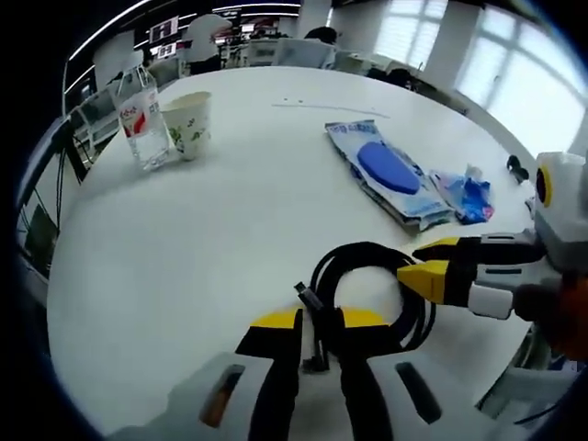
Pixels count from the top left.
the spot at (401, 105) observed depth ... 530 millimeters
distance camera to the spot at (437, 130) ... 459 millimeters
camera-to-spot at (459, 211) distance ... 226 millimeters
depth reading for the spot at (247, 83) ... 449 millimeters
